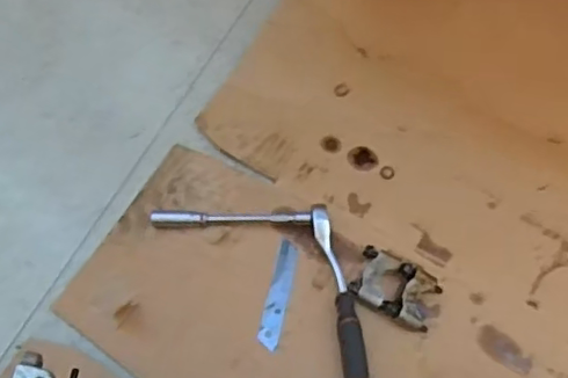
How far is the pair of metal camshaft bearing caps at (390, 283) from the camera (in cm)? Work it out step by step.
Opposite edges: (360, 271), (438, 310)
Physical span ≈ 7.3 cm
Apparent span = √((438 - 360)² + (310 - 271)²) = 87 px
Focal length ≈ 660 px
Depth = focal length · physical span / apparent span = 660 · 7.3 / 87 = 55.4 cm
